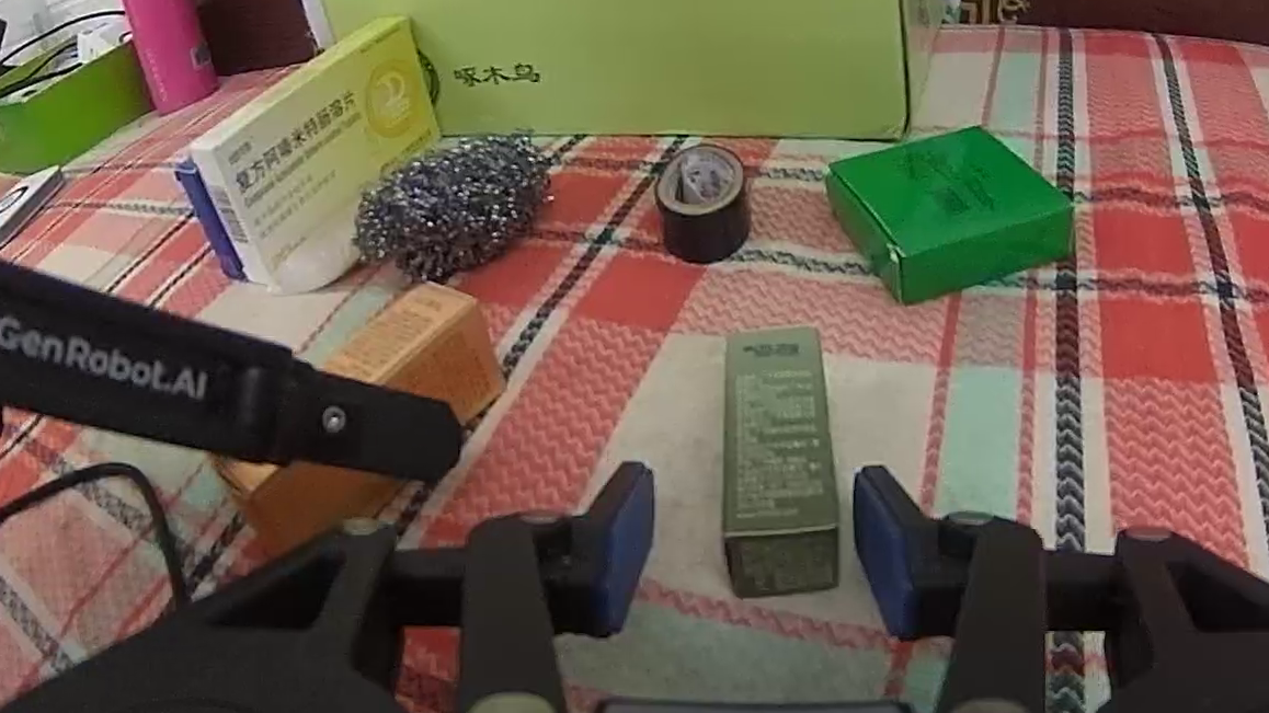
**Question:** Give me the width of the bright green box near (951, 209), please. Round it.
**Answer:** roughly 7 cm

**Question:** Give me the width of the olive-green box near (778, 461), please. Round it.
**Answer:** roughly 2 cm

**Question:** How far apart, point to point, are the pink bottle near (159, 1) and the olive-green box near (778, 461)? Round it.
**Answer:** roughly 68 cm

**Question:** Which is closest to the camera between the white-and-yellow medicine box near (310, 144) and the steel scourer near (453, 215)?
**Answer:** the steel scourer

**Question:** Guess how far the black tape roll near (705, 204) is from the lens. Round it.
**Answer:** roughly 26 cm

